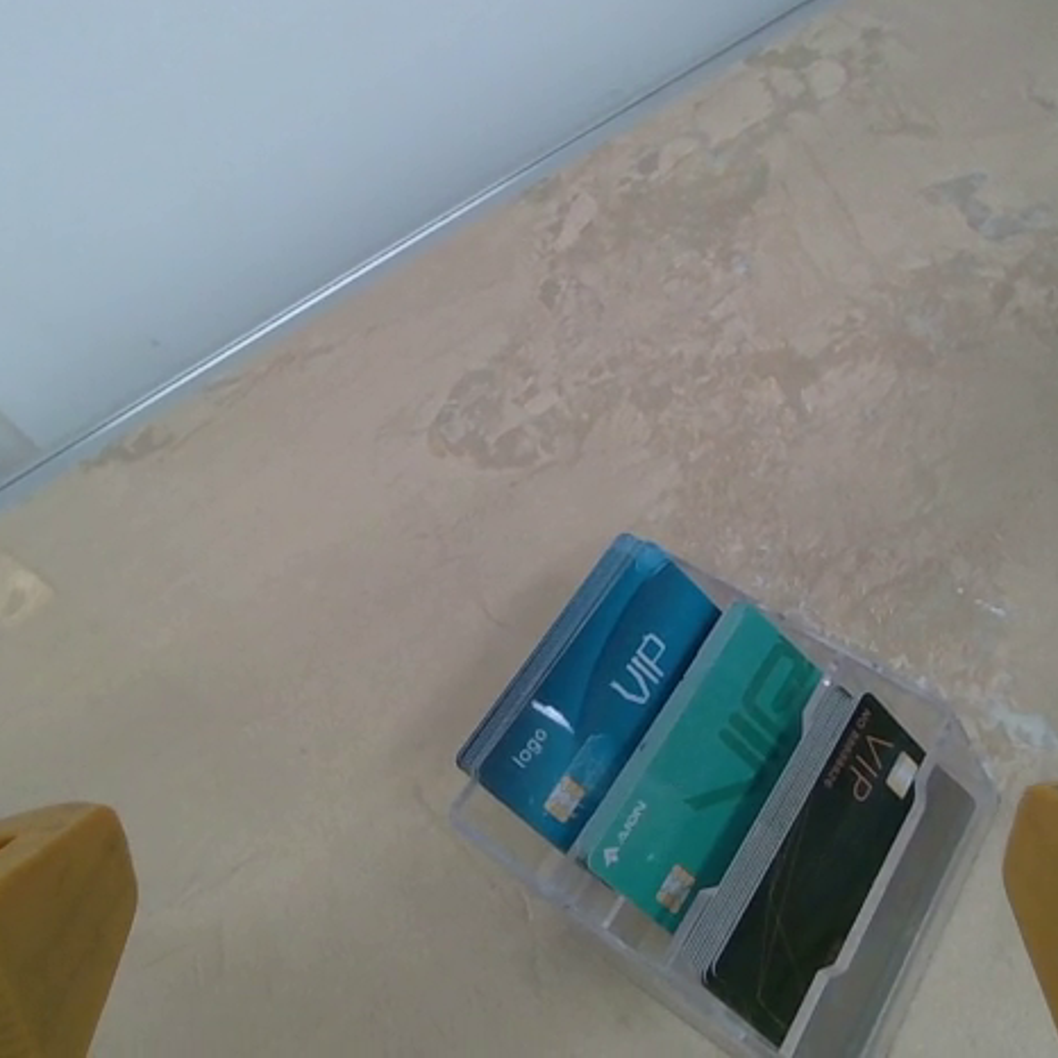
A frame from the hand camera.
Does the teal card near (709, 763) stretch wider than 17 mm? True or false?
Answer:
true
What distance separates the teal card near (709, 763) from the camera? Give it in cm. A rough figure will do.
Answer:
I'd say 24 cm.
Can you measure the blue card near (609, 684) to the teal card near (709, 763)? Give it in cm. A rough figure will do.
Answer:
Estimated: 4 cm.
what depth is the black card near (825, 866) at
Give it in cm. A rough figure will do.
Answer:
Close to 23 cm.
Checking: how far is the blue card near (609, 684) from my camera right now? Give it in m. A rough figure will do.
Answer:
0.25 m, roughly.
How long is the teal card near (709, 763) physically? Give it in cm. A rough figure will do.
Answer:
My estimate is 9 cm.
